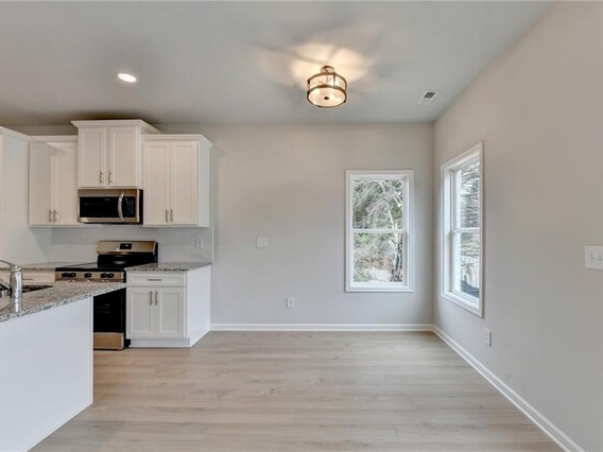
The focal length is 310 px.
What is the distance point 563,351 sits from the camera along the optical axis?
6.28 feet

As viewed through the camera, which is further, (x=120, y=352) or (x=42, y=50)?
(x=120, y=352)

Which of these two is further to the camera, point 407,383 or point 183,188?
point 183,188

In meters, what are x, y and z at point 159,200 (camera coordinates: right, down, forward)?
(-1.67, -0.31, 3.61)

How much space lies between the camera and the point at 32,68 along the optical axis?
2.61 m

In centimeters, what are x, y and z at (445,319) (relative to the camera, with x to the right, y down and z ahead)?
(166, 109, 366)

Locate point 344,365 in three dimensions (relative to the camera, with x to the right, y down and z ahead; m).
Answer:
(0.40, 1.32, 2.96)

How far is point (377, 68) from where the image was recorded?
268cm

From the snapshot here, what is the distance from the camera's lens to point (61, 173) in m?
3.64

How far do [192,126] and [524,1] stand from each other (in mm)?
3469

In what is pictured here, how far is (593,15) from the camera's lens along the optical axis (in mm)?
1696

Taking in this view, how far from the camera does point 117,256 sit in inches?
152

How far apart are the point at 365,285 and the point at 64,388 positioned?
3.19 meters

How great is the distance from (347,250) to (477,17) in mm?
2627

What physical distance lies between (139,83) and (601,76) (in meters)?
3.36

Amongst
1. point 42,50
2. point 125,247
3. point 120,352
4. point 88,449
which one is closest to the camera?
point 88,449

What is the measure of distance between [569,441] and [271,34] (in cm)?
316

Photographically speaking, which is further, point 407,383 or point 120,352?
point 120,352

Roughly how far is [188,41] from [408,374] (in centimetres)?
326

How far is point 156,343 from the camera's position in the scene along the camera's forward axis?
3406mm

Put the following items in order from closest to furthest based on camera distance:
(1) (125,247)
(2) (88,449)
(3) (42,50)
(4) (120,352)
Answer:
1. (2) (88,449)
2. (3) (42,50)
3. (4) (120,352)
4. (1) (125,247)

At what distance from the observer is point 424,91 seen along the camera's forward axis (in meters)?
3.15

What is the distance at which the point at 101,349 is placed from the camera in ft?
10.8
